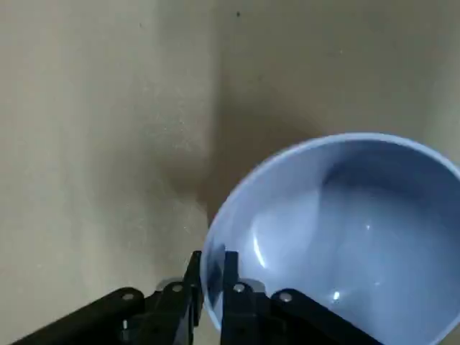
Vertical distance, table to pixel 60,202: 0.0 inches
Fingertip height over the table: 1.3 inches
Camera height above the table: 6.6 inches
